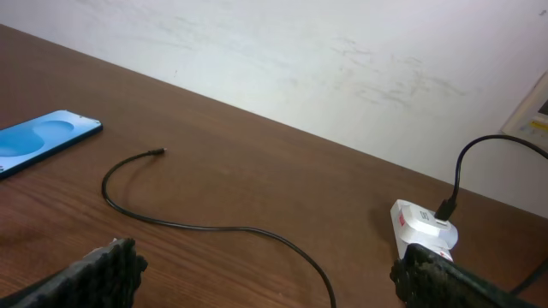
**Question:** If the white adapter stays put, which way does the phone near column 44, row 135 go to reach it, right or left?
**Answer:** Right.

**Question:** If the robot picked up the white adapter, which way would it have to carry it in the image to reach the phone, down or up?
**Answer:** Up.

